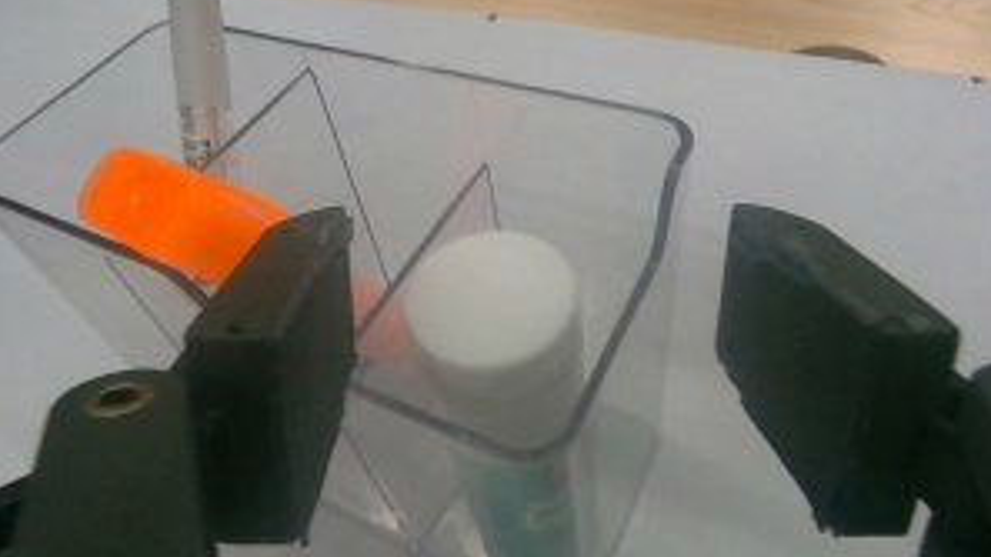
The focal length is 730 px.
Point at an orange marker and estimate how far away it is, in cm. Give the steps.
Position in the image: (171, 215)
Edges: (157, 263), (198, 172)
Size in pixels = √((198 − 157)² + (263 − 172)²) = 100 px
Actual size ≈ 1.6 cm
Depth = focal length × actual size / size in pixels = 730 × 1.6 / 100 = 11.7 cm
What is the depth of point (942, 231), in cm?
22.8
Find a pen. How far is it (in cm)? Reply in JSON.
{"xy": [195, 8], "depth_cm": 14.6}
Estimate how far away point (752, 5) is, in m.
0.363
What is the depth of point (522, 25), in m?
0.341
